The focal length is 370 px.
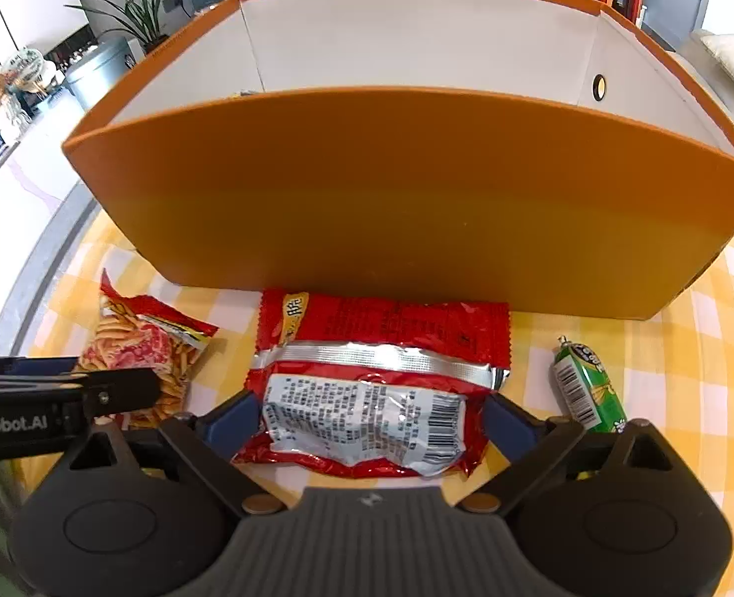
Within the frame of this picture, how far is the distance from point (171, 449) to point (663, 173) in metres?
0.16

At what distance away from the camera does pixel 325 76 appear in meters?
0.28

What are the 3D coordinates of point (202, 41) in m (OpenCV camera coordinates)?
(-0.104, -0.163, 0.177)

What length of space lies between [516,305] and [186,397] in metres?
0.17

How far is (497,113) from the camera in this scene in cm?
8.5

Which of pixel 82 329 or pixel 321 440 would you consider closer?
pixel 321 440

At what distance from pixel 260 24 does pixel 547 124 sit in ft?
0.89

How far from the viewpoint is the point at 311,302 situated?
0.563ft

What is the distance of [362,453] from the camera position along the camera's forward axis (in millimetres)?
127

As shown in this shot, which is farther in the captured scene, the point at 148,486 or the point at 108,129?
the point at 108,129

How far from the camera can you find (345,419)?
0.12 meters

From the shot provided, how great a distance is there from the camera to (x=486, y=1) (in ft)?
0.66

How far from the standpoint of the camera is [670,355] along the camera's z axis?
0.496 ft

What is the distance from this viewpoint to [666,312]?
6.41 inches

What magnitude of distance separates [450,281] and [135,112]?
0.17m

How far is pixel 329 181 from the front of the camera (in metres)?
0.12

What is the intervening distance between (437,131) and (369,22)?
220 millimetres

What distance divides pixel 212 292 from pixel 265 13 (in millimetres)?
229

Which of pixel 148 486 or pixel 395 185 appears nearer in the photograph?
pixel 148 486

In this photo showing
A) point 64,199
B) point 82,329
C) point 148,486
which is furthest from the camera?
point 64,199

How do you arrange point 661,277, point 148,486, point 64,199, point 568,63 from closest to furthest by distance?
point 148,486 → point 661,277 → point 568,63 → point 64,199

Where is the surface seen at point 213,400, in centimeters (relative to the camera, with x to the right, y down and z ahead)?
(-7.4, 4.9, 16.5)

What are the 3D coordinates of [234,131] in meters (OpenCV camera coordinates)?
(-0.041, -0.051, 0.101)
